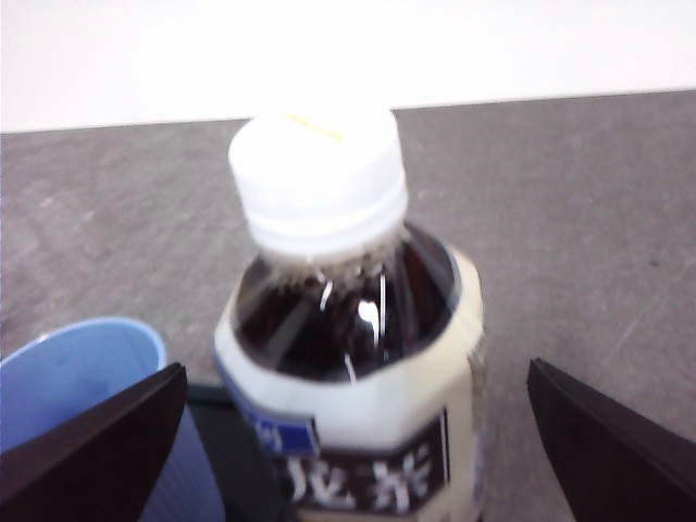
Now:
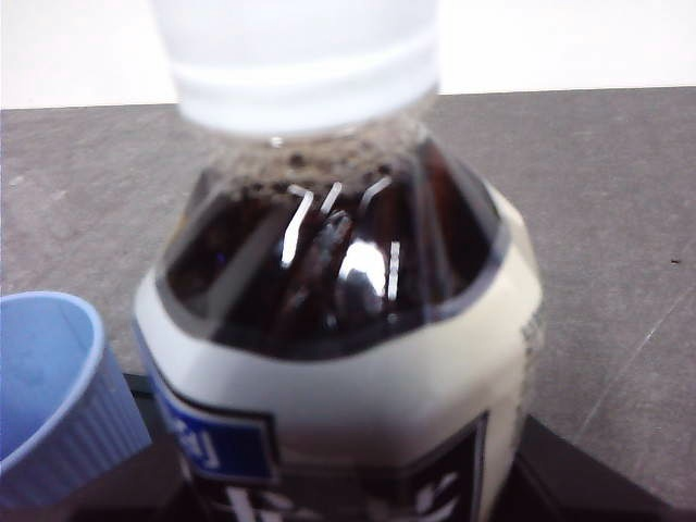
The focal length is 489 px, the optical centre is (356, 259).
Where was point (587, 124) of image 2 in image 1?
[576, 132]
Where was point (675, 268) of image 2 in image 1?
[653, 270]
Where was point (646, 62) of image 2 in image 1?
[631, 69]
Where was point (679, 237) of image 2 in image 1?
[657, 241]
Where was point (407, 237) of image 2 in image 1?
moved
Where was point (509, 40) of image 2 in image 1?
[501, 54]
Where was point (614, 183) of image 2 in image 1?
[600, 190]
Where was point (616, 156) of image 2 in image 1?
[602, 163]
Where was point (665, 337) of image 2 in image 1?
[641, 334]
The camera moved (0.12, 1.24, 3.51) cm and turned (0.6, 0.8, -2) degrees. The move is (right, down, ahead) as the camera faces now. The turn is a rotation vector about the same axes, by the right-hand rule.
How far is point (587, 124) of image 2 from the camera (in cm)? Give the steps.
Match in image 1: (576, 132)
Lens distortion: small
Corrected for the turn = (576, 132) rotated by (-0.6, -0.8, 2) degrees = (571, 146)
Shift in y = 146 - 124 = 22 px
Pixels from centre = 146 - 259 = -113 px
Depth = (focal length * move down - pixels from centre * move ahead) / shift = (489 * 1.24 - (-113) * 3.51) / 22 = (606.36 - (-396.63)) / 22 = 1002.99 / 22 = 45.6 cm
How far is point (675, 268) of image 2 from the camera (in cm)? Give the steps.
Match in image 1: (653, 270)
Lens distortion: small
Corrected for the turn = (653, 270) rotated by (-0.6, -0.8, 2) degrees = (643, 285)
Shift in x = 643 - 675 = -32 px
Pixels from centre = 643 - 356 = 287 px
Depth = (focal length * move right - pixels from centre * move ahead) / shift = (489 * 0.12 - 287 * 3.51) / (-32) = (58.68 - 1007.37) / (-32) = -948.69 / (-32) = 29.6 cm
